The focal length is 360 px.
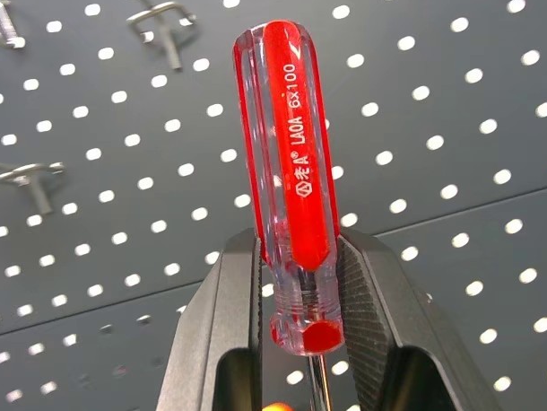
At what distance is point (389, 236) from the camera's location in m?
0.18

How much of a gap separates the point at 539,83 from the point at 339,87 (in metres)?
0.09

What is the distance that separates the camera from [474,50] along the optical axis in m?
0.17

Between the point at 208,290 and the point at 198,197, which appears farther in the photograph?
the point at 198,197

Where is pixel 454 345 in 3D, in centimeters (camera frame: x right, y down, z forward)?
(3.1, 2.4, 6.1)

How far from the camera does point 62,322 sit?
0.20m

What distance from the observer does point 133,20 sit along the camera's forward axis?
0.18m

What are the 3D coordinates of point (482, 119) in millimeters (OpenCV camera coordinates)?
(99, -41, 167)

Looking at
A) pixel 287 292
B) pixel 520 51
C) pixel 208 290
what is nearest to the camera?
pixel 208 290

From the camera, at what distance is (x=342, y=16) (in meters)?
0.17

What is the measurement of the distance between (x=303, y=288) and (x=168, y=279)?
4.64 inches

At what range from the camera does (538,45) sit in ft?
0.54

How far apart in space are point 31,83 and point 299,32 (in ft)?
0.57

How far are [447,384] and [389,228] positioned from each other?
0.414ft

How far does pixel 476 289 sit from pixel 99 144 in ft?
0.68

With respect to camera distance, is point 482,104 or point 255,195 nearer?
point 255,195

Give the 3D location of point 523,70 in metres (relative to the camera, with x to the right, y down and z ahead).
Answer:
(0.117, -0.064, 0.165)

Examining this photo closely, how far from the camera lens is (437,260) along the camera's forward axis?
17.5 cm

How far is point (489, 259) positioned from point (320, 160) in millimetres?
130

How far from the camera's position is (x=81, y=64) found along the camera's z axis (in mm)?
184

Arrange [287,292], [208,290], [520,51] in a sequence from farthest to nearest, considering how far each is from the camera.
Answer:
1. [520,51]
2. [287,292]
3. [208,290]

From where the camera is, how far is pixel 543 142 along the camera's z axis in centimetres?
16.5

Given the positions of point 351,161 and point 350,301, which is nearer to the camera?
point 350,301
